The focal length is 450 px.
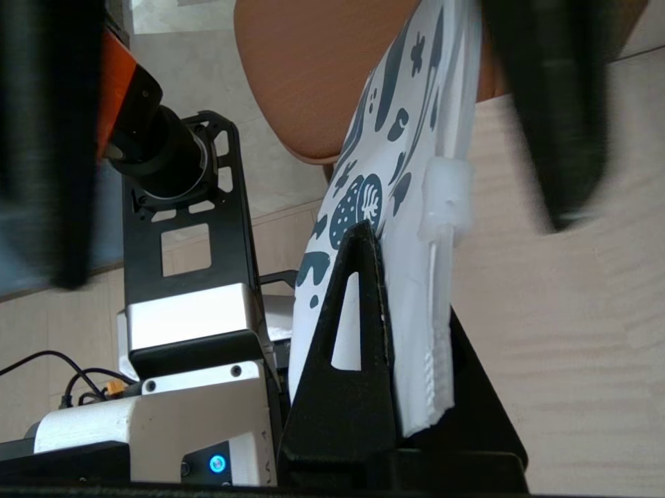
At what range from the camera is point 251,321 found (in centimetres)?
49.4

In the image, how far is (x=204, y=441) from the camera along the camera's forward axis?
1.079 feet

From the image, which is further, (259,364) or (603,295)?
(259,364)

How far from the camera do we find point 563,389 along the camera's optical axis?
0.257 meters

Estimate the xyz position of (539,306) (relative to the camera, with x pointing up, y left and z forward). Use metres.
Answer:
(-0.035, -0.129, 0.273)

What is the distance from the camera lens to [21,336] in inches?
54.47

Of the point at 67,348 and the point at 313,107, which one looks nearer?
the point at 313,107

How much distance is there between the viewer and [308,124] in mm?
704

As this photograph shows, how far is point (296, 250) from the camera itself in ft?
4.091

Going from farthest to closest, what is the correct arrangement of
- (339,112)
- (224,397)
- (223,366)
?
1. (339,112)
2. (223,366)
3. (224,397)

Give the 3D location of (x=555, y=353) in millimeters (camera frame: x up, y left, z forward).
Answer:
(-63, -134, 264)

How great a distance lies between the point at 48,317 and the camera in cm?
137.6

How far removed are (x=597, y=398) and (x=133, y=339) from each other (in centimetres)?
45.1

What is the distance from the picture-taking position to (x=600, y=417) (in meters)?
0.247

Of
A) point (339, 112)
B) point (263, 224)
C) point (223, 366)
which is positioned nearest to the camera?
point (223, 366)

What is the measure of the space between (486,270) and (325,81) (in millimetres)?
529

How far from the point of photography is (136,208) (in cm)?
56.6

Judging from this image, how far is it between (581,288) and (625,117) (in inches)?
4.70

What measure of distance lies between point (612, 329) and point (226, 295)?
1.225 feet

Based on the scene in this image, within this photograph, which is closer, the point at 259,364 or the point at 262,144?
the point at 259,364

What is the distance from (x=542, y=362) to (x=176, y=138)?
41.3 centimetres

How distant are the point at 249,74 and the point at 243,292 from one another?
1.489ft

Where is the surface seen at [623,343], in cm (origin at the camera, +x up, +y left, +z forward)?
(-5.5, -17.0, 25.5)
